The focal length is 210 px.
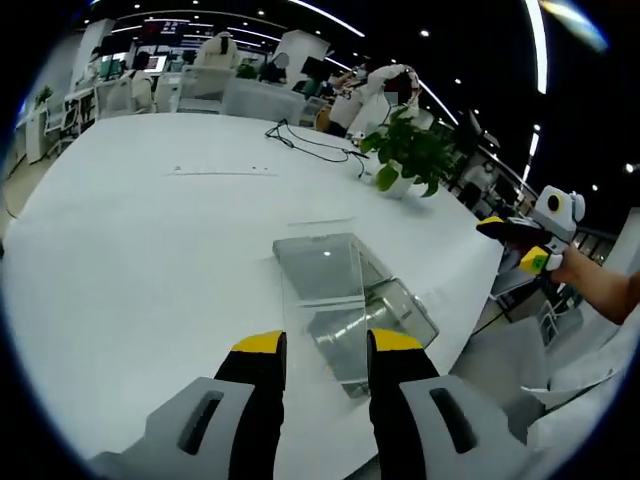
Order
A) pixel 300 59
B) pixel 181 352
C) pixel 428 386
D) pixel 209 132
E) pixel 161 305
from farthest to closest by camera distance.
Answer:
pixel 300 59, pixel 209 132, pixel 161 305, pixel 181 352, pixel 428 386

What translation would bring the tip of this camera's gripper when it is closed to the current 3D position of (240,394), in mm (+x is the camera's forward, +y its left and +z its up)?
(-63, 32, 5)

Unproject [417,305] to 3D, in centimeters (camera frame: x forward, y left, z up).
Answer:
(29.1, -14.3, -10.3)

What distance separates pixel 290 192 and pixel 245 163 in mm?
160

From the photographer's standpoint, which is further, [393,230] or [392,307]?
[393,230]

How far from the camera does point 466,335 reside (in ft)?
1.12

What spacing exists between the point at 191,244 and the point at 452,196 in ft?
6.20

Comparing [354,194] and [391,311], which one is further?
[354,194]

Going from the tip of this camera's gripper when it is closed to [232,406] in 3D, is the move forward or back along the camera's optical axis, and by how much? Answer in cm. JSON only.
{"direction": "back", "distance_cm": 6.9}

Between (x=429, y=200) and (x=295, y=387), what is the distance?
3.497 feet

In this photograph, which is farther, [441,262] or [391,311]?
[441,262]

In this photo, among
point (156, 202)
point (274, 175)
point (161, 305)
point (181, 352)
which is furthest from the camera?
point (274, 175)

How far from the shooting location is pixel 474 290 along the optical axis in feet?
1.64

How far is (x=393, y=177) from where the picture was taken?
64.3 cm

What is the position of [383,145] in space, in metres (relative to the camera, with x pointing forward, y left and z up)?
(0.633, -0.195, 0.310)

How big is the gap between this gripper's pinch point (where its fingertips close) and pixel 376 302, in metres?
0.23

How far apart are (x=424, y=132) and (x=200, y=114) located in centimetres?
94.7

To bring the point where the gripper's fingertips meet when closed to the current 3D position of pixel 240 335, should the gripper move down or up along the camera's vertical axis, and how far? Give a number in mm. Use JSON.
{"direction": "down", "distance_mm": 49}

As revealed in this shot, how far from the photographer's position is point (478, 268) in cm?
63.9

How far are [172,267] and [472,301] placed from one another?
65.8 centimetres

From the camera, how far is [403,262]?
1.469ft

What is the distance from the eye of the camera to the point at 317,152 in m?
0.80

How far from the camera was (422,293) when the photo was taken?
39.2cm

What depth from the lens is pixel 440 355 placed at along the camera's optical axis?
0.28 m

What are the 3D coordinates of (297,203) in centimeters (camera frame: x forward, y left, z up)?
(45.1, 5.9, 7.7)

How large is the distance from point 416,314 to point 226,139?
0.71 meters

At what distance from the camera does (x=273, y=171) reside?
0.52 m
